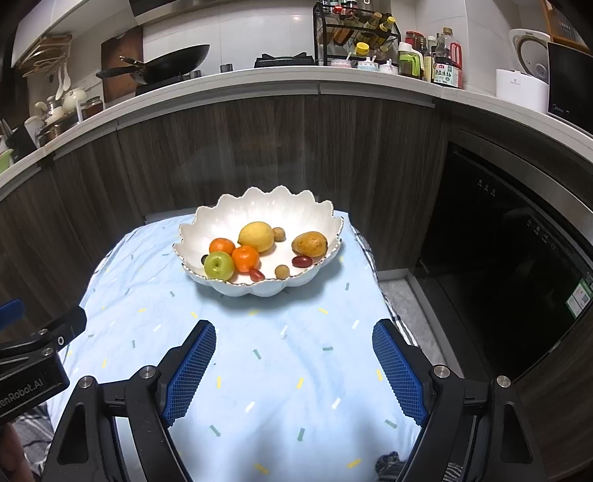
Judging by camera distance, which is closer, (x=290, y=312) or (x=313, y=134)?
(x=290, y=312)

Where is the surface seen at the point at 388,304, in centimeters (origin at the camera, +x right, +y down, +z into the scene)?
(13.6, 9.2, 32.7)

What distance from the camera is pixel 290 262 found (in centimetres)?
40.7

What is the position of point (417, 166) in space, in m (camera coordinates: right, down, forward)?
(0.385, -0.242, 0.678)

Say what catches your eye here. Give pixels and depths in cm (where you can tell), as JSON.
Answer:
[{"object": "mango", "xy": [310, 244], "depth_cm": 37.6}, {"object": "dark appliance door", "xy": [525, 261]}, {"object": "lemon", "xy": [256, 236], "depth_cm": 39.7}, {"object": "light blue cloth", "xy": [274, 358], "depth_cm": 26.9}, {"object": "white scalloped bowl", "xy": [250, 208], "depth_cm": 50.2}, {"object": "green apple", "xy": [219, 265], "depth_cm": 34.7}]

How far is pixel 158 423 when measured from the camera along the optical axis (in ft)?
0.144

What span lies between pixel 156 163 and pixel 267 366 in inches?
25.09

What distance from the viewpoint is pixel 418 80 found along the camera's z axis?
19.47 inches

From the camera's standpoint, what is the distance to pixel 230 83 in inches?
19.15

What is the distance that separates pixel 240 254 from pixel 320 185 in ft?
1.343

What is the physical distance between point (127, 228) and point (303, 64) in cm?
83.2

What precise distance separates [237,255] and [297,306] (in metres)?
0.126

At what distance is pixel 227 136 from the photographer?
0.591 metres

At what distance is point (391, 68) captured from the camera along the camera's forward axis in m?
0.701

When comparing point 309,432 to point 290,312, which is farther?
point 290,312

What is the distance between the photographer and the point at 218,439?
180mm

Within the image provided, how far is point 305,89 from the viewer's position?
53.4 cm

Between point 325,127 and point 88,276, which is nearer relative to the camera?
point 325,127
